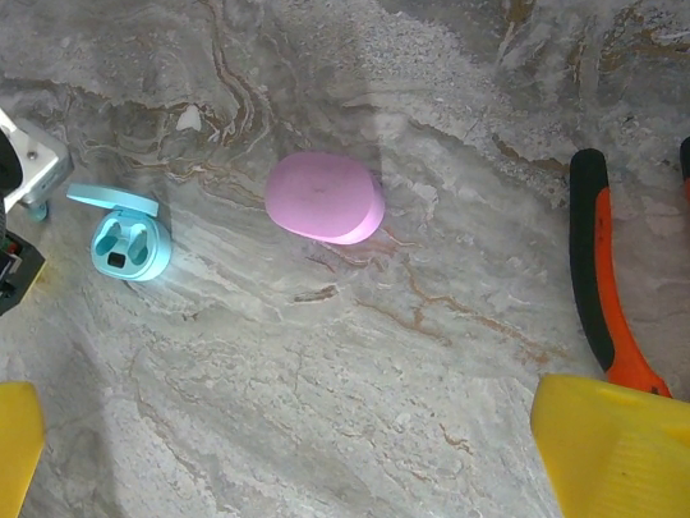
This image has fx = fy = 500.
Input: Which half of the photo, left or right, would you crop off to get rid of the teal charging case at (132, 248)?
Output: Left
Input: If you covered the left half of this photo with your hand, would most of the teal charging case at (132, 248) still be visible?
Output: No
